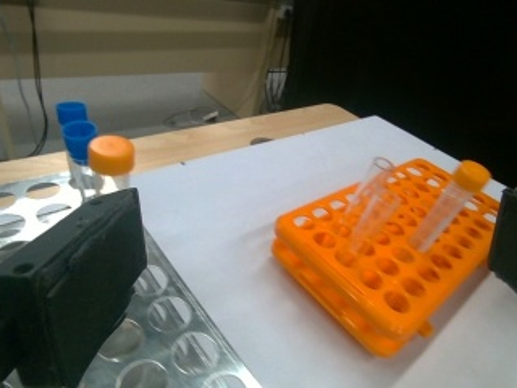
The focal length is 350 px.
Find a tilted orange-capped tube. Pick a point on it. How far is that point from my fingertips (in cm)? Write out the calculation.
Where the fingertips would meet: at (310, 200), depth ≈ 11.2 cm
Tilted orange-capped tube: at (449, 201), depth ≈ 24.3 cm
Ahead = object depth - fingertip depth = 24.3 - 11.2 = 13.1 cm
Right of the fingertips ≈ 10.9 cm
Down from the fingertips ≈ 0.3 cm
Total distance = √(ahead² + right² + down²) = √(13.1² + 10.9² + 0.3²) = 17.0 cm
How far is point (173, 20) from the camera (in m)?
1.48
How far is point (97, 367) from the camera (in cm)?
13.9
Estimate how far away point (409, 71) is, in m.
1.23
